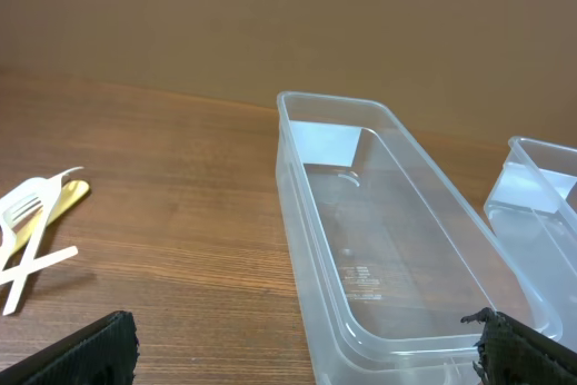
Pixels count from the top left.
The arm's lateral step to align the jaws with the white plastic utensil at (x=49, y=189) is 24 centimetres left.
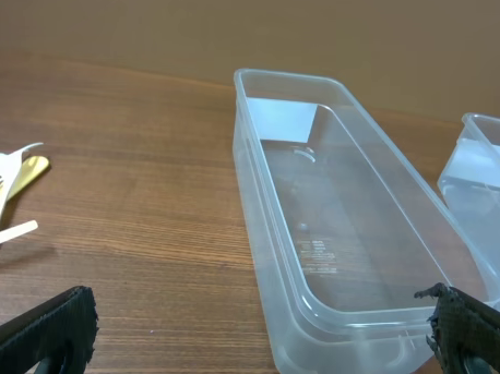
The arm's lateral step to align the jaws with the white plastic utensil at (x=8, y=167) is 24 centimetres left.
